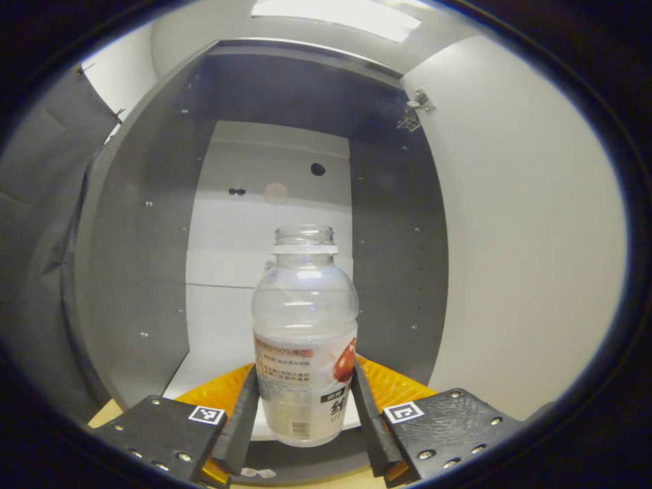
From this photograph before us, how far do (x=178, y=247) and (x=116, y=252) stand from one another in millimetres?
201

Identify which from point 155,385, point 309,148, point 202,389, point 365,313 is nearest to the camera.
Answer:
point 202,389

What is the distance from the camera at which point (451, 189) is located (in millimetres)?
233

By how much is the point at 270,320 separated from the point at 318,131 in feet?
1.954

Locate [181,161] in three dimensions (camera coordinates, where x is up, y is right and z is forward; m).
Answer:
(0.154, -0.225, 0.267)

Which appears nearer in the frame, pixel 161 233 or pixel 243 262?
pixel 161 233

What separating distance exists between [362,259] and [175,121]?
1.468ft

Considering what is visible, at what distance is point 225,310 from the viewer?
1.255ft

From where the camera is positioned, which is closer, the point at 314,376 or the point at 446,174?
the point at 314,376

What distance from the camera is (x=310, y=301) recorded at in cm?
10.3

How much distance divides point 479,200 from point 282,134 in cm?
50.4

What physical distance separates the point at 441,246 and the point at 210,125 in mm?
540

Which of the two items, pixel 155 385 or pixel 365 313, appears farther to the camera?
pixel 365 313

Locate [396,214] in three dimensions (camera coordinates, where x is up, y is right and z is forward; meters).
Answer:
(0.058, 0.124, 0.364)

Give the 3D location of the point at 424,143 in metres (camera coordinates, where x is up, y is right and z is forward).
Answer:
(0.174, 0.158, 0.277)

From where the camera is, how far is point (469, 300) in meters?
0.197

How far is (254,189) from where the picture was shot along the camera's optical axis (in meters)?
0.451

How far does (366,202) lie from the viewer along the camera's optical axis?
1.534 feet

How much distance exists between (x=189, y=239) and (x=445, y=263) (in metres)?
0.448

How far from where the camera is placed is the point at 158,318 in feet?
0.700

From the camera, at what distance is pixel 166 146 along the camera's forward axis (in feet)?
0.642

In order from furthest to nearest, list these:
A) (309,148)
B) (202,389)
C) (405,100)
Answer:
(309,148) > (405,100) > (202,389)

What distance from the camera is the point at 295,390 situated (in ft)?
0.295
